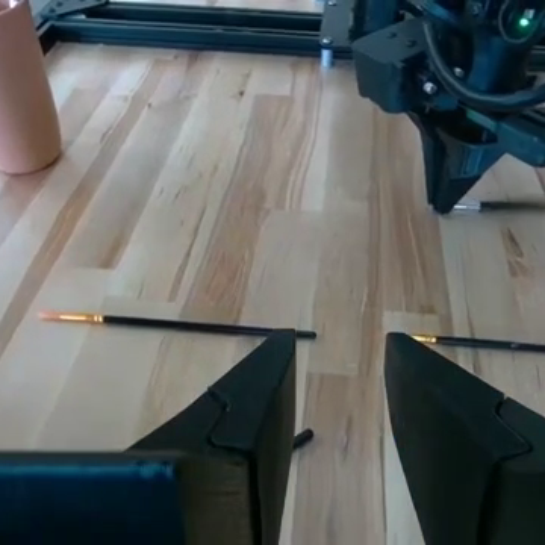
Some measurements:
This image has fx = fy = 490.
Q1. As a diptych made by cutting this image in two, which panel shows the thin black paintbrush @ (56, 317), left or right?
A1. Left.

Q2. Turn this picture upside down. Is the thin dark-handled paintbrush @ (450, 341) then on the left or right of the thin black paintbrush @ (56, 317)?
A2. Left.

